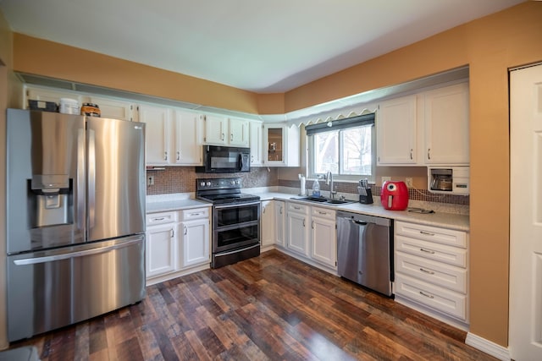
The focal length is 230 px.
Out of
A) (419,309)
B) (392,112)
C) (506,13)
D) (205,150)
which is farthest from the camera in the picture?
(205,150)

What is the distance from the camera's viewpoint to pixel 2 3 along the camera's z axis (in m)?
1.74

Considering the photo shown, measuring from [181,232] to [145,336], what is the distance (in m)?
1.22

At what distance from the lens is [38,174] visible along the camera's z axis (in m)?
1.91

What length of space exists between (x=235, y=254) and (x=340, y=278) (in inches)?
58.0

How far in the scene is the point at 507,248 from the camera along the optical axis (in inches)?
67.4

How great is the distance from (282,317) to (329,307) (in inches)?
20.0

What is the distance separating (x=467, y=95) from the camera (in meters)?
2.10

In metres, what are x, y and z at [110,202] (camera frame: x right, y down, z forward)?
(-1.53, 0.21, 2.22)

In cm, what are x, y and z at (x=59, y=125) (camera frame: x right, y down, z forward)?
(-179, -47, 197)

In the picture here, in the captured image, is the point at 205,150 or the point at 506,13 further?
the point at 205,150

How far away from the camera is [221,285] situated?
2.79 metres

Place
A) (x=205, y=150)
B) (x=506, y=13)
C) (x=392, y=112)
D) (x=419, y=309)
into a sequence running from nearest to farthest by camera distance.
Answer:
(x=506, y=13) < (x=419, y=309) < (x=392, y=112) < (x=205, y=150)

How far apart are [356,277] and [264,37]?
2.76m

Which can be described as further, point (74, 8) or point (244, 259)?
point (244, 259)

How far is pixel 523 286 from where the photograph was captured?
5.46 feet

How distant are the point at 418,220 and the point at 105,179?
2.99 m

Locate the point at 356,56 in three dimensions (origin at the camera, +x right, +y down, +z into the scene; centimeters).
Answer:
(92, -134, 251)

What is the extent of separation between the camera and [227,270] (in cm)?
320

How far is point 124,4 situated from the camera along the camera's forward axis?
1743 mm

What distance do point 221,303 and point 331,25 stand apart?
9.30 ft

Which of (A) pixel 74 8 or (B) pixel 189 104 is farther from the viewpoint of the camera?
(B) pixel 189 104

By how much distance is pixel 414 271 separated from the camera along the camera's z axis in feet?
7.47
